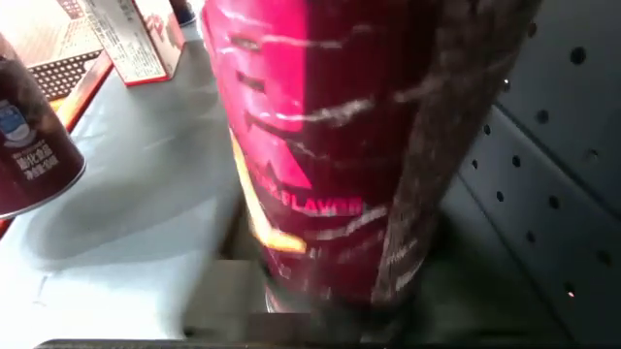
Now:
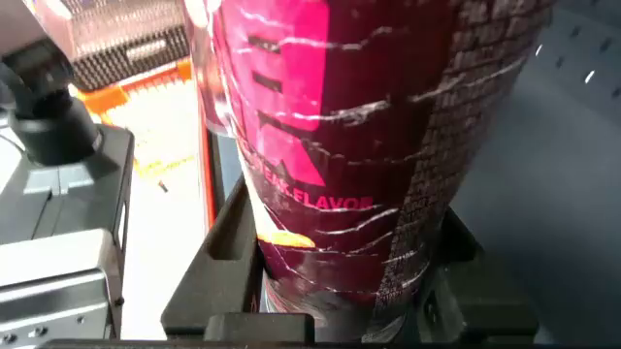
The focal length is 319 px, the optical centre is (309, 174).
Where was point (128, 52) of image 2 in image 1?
[85, 61]
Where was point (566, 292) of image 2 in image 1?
out of view
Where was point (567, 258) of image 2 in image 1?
out of view
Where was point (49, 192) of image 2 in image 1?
out of view
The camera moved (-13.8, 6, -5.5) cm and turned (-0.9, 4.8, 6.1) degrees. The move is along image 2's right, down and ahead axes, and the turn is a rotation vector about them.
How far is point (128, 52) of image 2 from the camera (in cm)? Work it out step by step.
Match in image 1: (85, 61)
Lens distortion: small
With the camera's turn undone = (85, 61) rotated by (0.9, -4.8, -6.1) degrees = (29, 75)
Shift in x = 29 − 128 = -99 px
Pixels from centre = 29 − 309 = -280 px
Depth = (focal length × move right − pixels from centre × move ahead) ÷ shift = (319 × (-13.8) − (-280) × (-5.5)) ÷ (-99) = (-4402.2 − 1540) ÷ (-99) = -5942.2 ÷ (-99) = 60.0 cm
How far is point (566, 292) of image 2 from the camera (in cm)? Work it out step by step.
Match in image 1: out of view, so can't triangulate
Depth ≈ 16.4 cm
